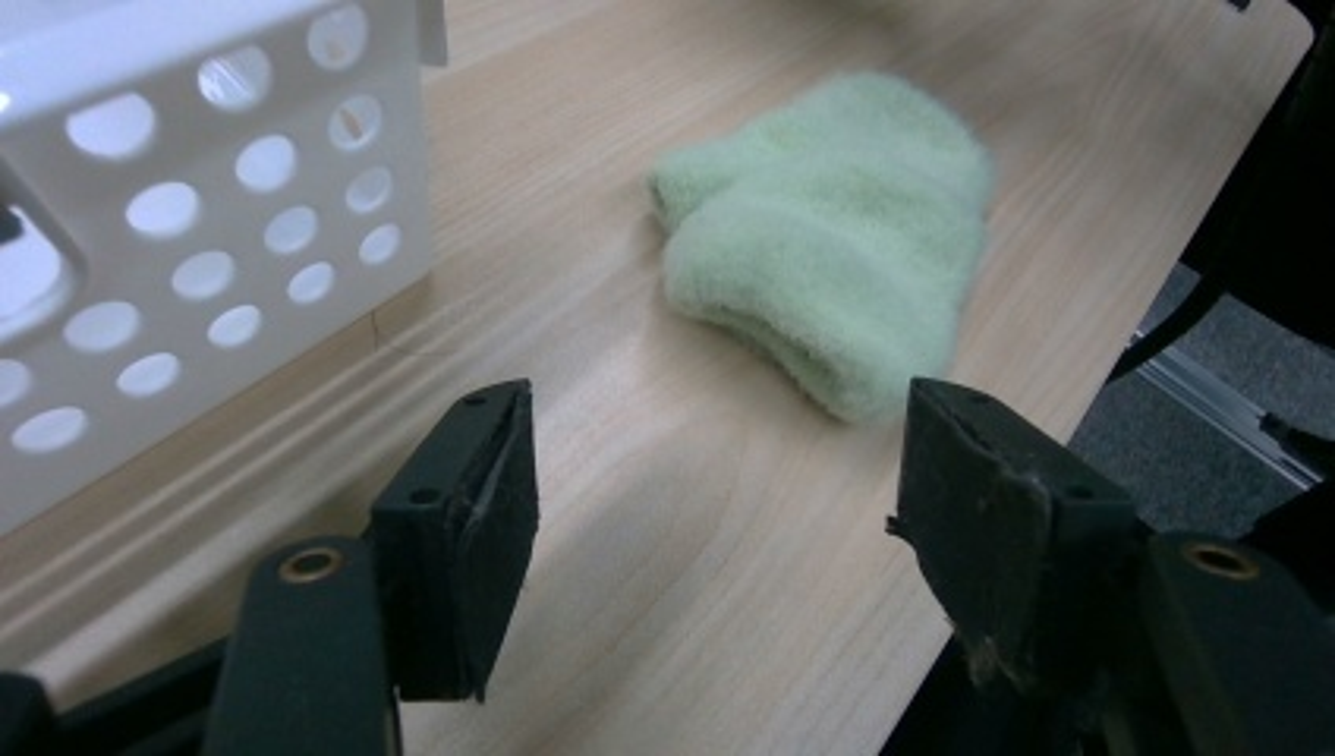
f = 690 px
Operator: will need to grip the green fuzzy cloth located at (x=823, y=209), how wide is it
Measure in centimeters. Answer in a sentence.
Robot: From the image, the width of the green fuzzy cloth located at (x=823, y=209) is estimated at 7.6 centimeters.
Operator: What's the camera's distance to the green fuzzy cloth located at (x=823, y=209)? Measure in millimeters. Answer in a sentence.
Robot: The green fuzzy cloth located at (x=823, y=209) appears at a camera distance of 169 millimeters.
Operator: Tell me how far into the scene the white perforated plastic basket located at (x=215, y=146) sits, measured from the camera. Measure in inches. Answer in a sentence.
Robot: The camera is separated from the white perforated plastic basket located at (x=215, y=146) by 3.6 inches.
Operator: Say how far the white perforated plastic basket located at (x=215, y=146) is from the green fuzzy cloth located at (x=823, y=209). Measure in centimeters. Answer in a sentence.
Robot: The direct distance between the white perforated plastic basket located at (x=215, y=146) and the green fuzzy cloth located at (x=823, y=209) works out to 12.6 centimeters.
